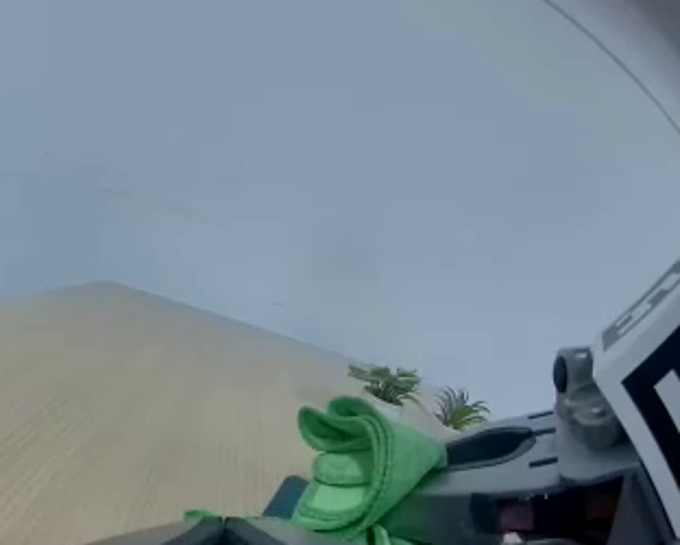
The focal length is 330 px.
(1) is the spot at pixel (445,458) behind the spot at pixel (173,319) depth-wise
Yes or no?
Solution: No.
(2) is the spot at pixel (454,251) behind the spot at pixel (266,428) depth-wise
Yes or no?
Solution: Yes.
(3) is the spot at pixel (190,195) behind the spot at pixel (519,312) depth-wise
Yes or no?
Solution: No.
